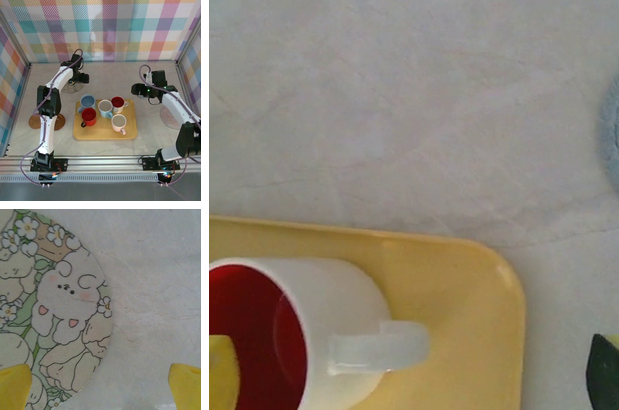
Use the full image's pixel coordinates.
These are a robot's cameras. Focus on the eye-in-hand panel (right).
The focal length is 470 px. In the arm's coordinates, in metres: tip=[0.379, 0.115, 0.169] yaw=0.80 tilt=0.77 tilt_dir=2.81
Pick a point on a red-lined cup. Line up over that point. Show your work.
Red-lined cup: at (287, 354)
Going straight down, the gripper lands at: (529, 318)
Error right in the image ≈ -0.141 m
Error up in the image ≈ -0.023 m
Image right, in the arm's axes = (cos(yaw), sin(yaw)) = (cos(0.80), sin(0.80)) = (0.697, 0.717)
Image up, in the arm's axes = (-sin(yaw), cos(yaw)) = (-0.717, 0.697)
Move = error right · image right + error up · image up = -0.141 · (0.697, 0.717) + (-0.023) · (-0.717, 0.697) = (-0.082, -0.117) m
New position = tip + move = (0.379, 0.115) + (-0.082, -0.117) = (0.297, -0.002) m
Distance to move = √((-0.082)² + (-0.117)²) = 0.143 m
Already lined up (within 0.02 m)? 0.143 ≥ 0.02, so no
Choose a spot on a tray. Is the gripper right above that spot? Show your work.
Tray: at (470, 384)
Going straight down, the gripper lands at: (529, 318)
Error right in the image ≈ -0.032 m
Error up in the image ≈ -0.033 m
Image right, in the arm's axes = (cos(yaw), sin(yaw)) = (cos(0.80), sin(0.80)) = (0.697, 0.717)
Image up, in the arm's axes = (-sin(yaw), cos(yaw)) = (-0.717, 0.697)
Move = error right · image right + error up · image up = -0.032 · (0.697, 0.717) + (-0.033) · (-0.717, 0.697) = (0.001, -0.046) m
New position = tip + move = (0.379, 0.115) + (0.001, -0.046) = (0.380, 0.069) m
Distance to move = √(0.001² + (-0.046)²) = 0.046 m
Lined up (within 0.02 m)? 0.046 ≥ 0.02, so no
